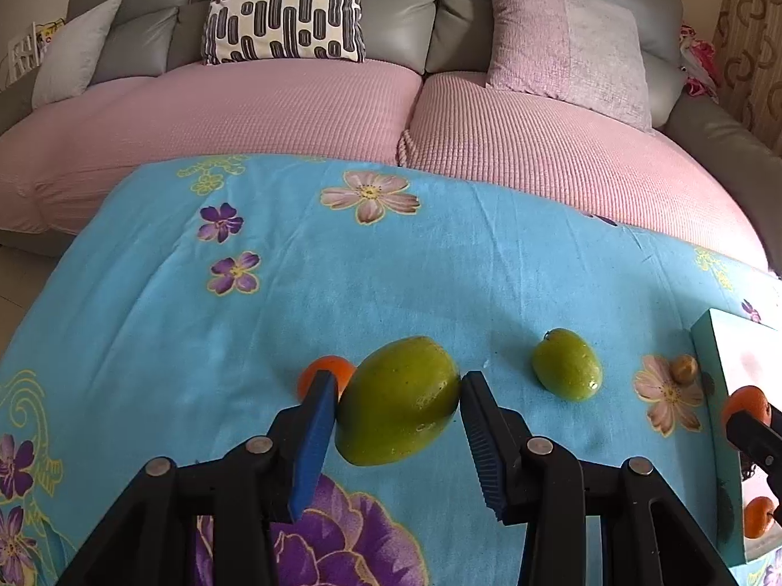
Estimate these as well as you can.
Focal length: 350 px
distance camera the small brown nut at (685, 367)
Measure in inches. 8.1 in
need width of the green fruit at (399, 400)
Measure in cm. 3.6 cm
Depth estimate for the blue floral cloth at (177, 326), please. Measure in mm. 204 mm
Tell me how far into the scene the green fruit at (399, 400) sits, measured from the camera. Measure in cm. 10.8 cm
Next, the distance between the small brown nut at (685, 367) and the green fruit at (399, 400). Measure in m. 0.254 m
